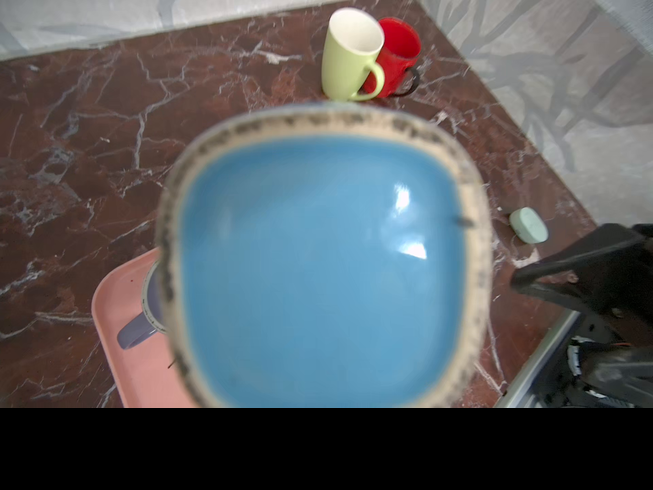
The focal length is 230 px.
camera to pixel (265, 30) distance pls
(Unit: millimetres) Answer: 432
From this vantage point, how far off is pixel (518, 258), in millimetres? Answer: 393
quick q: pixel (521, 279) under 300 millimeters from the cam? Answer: yes
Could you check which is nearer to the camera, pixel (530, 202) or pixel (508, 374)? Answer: pixel (508, 374)
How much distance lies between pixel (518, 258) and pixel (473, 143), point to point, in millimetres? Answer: 214
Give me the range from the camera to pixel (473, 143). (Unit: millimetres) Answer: 460
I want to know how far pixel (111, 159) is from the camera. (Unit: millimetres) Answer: 298
